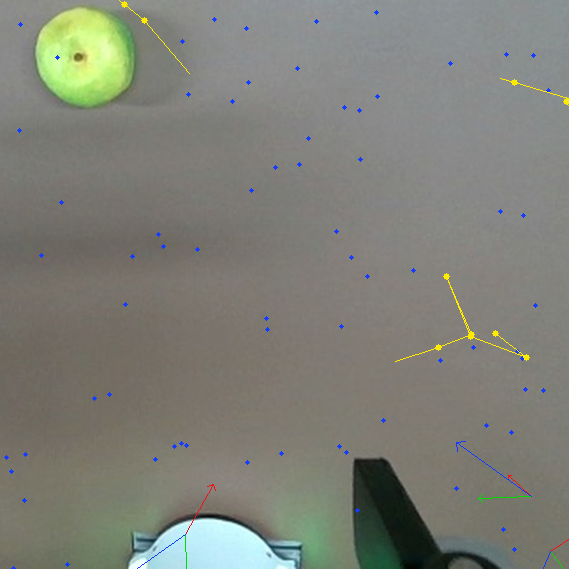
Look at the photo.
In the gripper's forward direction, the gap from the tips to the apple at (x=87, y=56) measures 38.8 centimetres.
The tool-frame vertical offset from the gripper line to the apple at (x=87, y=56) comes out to 14.7 centimetres up.
